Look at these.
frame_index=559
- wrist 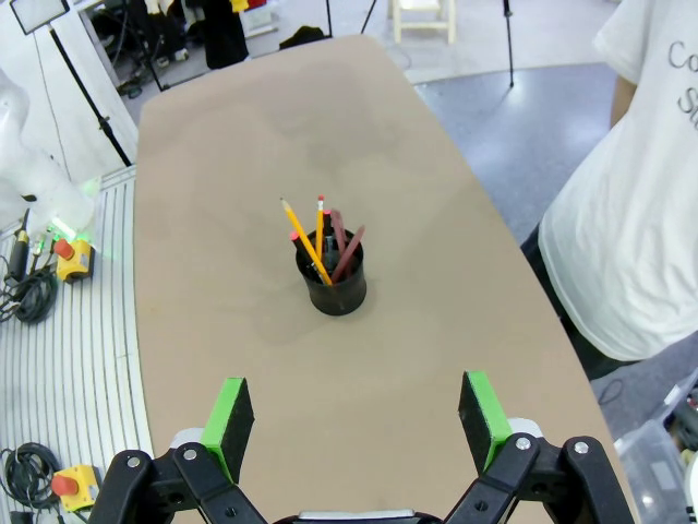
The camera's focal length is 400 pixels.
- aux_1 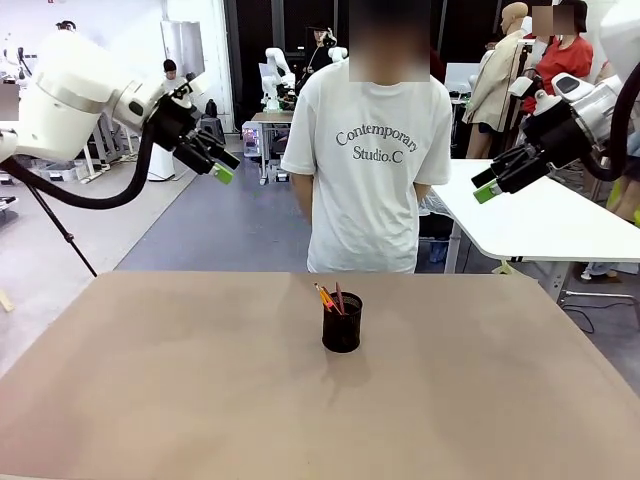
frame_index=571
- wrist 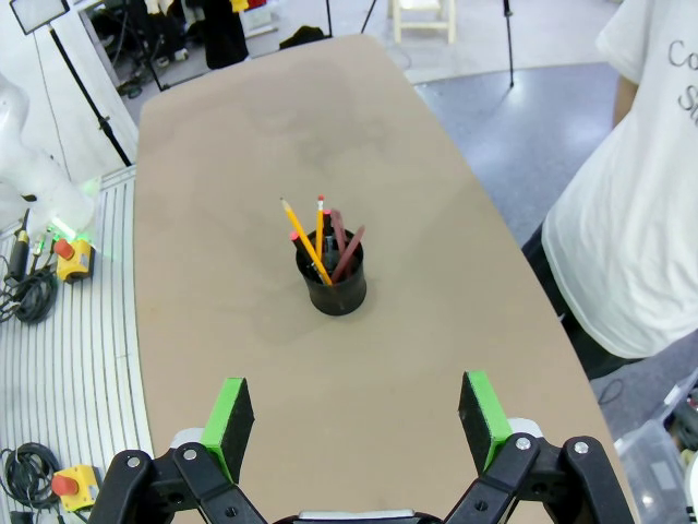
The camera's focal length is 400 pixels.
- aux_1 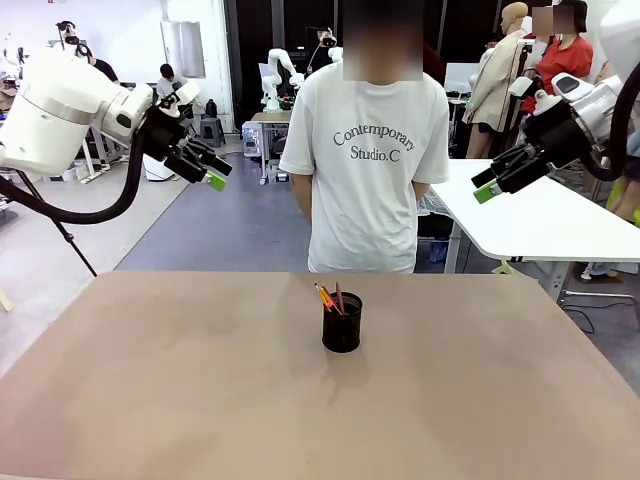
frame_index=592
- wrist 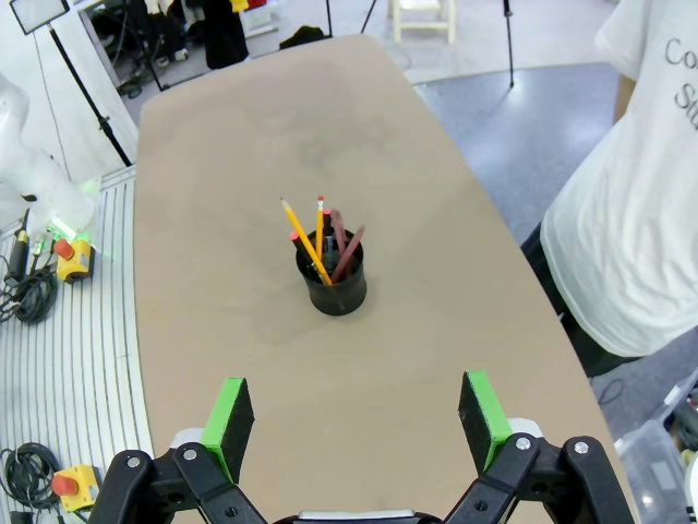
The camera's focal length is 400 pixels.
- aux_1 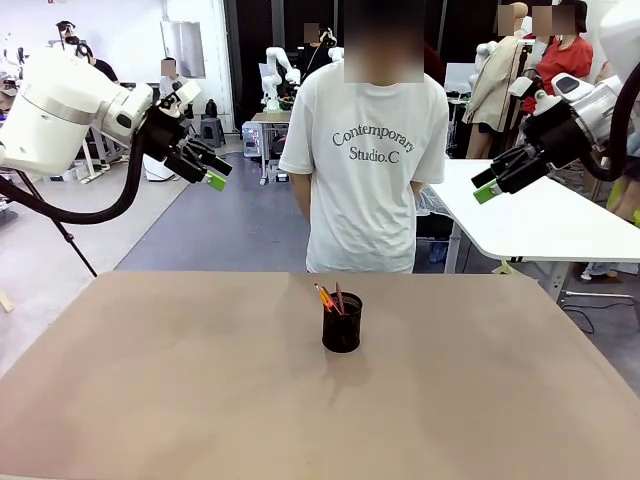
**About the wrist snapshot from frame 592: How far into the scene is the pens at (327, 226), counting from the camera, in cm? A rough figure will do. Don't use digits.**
Forty-eight centimetres

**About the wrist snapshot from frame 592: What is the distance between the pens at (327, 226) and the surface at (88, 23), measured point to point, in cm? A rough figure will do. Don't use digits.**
Three hundred thirteen centimetres

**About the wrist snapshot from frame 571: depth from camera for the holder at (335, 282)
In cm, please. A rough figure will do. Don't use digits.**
Fifty centimetres

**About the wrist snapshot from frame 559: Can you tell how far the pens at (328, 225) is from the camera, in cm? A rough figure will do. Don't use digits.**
Forty-eight centimetres

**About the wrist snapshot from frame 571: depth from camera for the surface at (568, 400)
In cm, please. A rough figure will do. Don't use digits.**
Forty-six centimetres

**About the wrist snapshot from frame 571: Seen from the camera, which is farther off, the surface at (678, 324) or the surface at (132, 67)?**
The surface at (132, 67)

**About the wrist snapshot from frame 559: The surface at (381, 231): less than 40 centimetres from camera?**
No

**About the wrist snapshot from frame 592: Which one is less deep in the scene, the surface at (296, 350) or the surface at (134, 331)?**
The surface at (296, 350)

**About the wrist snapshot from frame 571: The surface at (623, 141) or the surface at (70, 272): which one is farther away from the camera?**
The surface at (70, 272)

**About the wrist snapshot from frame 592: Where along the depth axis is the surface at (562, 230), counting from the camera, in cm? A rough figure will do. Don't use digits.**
Sixty-one centimetres

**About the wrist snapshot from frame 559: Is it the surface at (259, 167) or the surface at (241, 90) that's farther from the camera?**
The surface at (241, 90)

